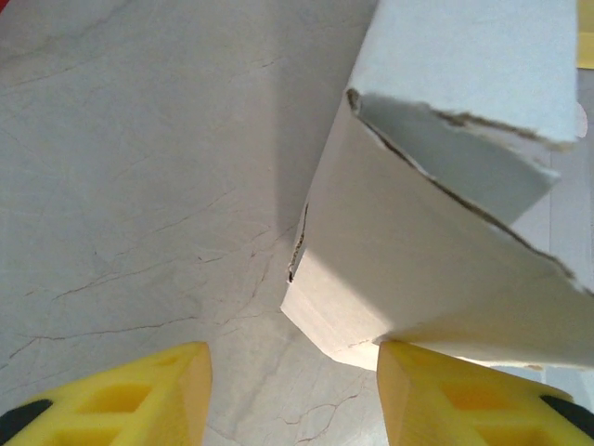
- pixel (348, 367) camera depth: 17 cm
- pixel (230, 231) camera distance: 17 cm
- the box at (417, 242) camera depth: 6 cm
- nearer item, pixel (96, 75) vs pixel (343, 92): pixel (96, 75)
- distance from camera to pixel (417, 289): 7 cm
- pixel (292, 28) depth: 22 cm
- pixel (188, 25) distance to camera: 20 cm
